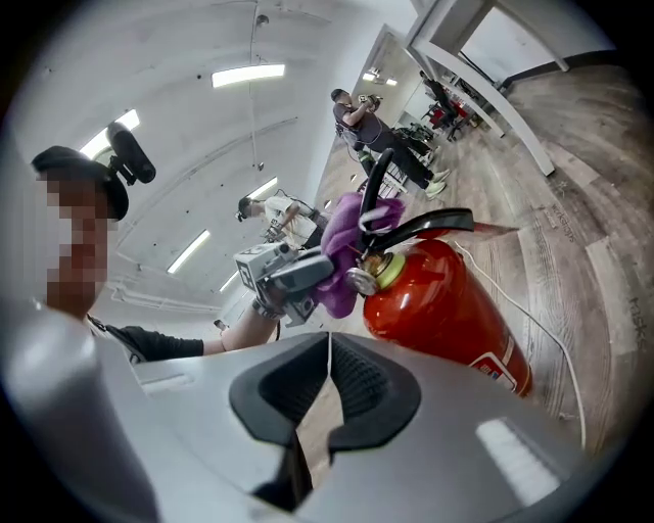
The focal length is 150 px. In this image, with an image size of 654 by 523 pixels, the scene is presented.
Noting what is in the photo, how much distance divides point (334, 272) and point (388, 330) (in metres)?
0.087

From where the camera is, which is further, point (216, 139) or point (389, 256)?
point (216, 139)

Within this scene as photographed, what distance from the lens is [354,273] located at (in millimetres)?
151

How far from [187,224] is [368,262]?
14.910 feet

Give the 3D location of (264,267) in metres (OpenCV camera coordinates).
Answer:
(-0.097, 0.013, 0.218)

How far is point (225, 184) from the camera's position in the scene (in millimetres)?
3203

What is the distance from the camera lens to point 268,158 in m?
3.586

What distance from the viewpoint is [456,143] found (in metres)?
1.784

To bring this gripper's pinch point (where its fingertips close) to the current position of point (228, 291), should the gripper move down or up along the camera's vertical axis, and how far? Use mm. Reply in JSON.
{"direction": "down", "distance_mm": 1322}

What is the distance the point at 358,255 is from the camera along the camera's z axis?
0.555 feet

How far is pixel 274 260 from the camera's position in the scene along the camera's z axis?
0.708 ft

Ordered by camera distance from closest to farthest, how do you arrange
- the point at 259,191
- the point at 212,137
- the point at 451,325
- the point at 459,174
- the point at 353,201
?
the point at 451,325 → the point at 353,201 → the point at 459,174 → the point at 212,137 → the point at 259,191

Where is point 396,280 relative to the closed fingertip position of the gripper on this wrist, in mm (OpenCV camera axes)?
(70, -32, 31)

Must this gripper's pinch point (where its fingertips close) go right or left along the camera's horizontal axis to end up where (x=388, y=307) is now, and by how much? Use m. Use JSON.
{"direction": "right", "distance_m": 0.061}

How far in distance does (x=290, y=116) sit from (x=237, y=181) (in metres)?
2.153

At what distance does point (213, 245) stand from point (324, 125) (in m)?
4.615

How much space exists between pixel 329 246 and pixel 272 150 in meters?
4.629

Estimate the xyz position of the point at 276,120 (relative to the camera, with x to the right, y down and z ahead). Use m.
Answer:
(-1.265, -3.264, 2.809)

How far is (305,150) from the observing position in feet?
12.825

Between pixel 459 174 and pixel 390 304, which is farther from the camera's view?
pixel 459 174

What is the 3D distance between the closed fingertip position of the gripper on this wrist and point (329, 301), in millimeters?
84

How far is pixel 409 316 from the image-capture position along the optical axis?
0.120 metres

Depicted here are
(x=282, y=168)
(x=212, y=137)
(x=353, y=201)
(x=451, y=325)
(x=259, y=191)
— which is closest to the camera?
(x=451, y=325)

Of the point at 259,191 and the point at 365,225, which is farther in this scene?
the point at 259,191

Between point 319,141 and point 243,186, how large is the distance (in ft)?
7.860

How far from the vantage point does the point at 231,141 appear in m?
2.403

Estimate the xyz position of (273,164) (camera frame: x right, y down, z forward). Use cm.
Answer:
(-162.3, -267.3, 388.4)
